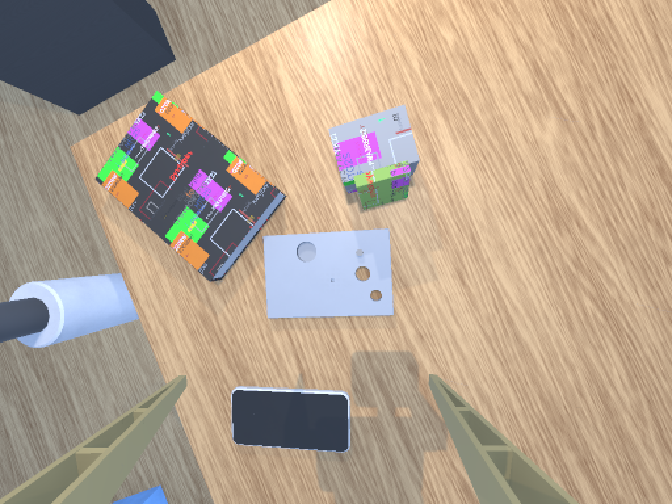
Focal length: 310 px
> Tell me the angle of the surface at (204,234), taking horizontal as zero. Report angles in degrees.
0
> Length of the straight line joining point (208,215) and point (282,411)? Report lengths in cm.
26
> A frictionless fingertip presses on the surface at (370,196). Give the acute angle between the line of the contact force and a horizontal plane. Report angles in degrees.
11
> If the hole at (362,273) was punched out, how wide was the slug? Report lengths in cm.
2
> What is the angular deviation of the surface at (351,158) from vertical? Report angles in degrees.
90
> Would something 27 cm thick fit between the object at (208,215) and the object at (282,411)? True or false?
false
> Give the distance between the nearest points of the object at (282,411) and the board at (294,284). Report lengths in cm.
9
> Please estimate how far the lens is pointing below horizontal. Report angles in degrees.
82
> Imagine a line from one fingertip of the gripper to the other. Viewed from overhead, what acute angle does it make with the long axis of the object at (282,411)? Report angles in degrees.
1
